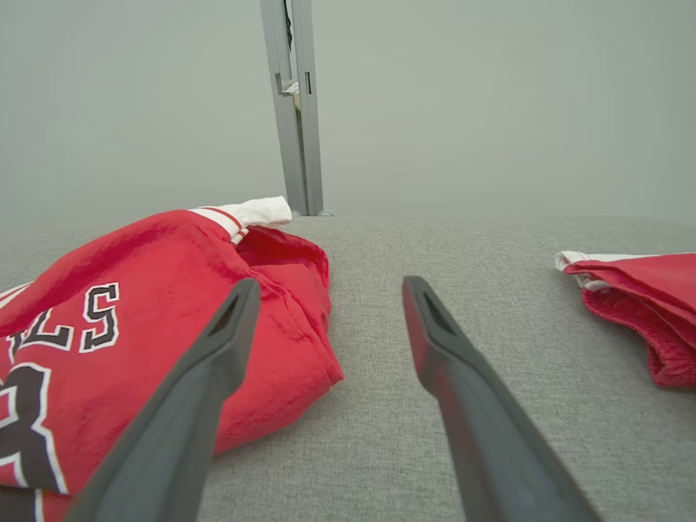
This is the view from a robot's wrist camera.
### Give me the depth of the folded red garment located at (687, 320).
The camera is 7.8 in from the folded red garment located at (687, 320).

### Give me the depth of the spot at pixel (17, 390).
The camera is 5.8 in from the spot at pixel (17, 390).

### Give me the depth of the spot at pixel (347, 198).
The camera is 28.7 in from the spot at pixel (347, 198).

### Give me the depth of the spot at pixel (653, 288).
The camera is 8.7 in from the spot at pixel (653, 288).

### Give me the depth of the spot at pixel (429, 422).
The camera is 7.8 in from the spot at pixel (429, 422).

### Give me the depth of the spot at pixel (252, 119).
The camera is 25.8 in from the spot at pixel (252, 119).

